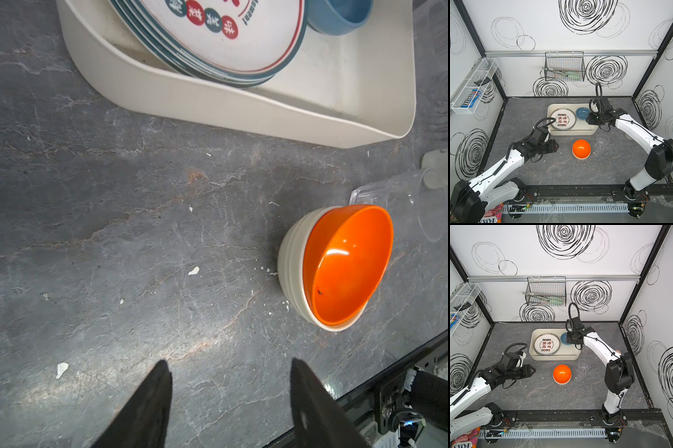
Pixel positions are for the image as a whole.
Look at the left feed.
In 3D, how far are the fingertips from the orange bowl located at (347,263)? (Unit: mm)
218
